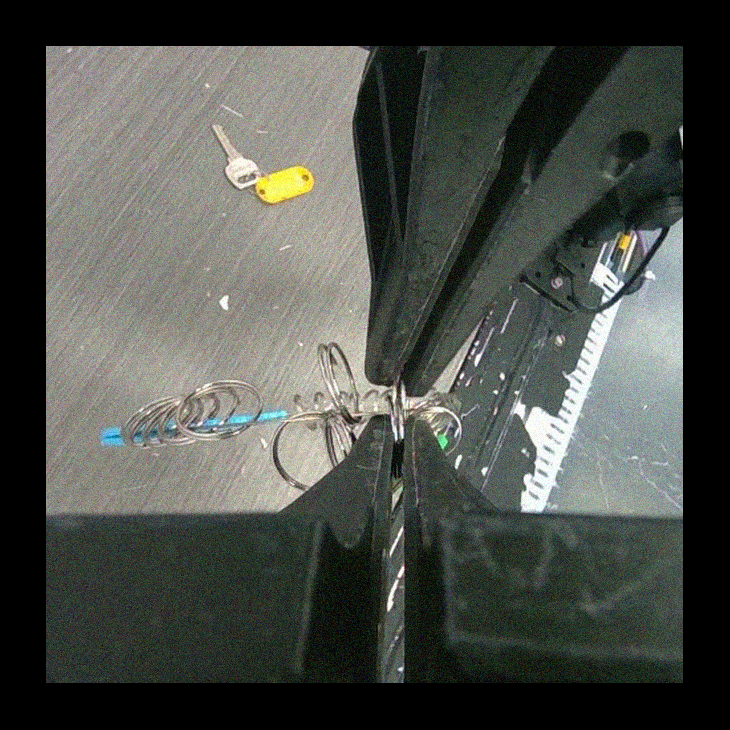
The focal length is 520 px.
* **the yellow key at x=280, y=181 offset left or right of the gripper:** 3.7 inches left
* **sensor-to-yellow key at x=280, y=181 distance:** 16.0 inches
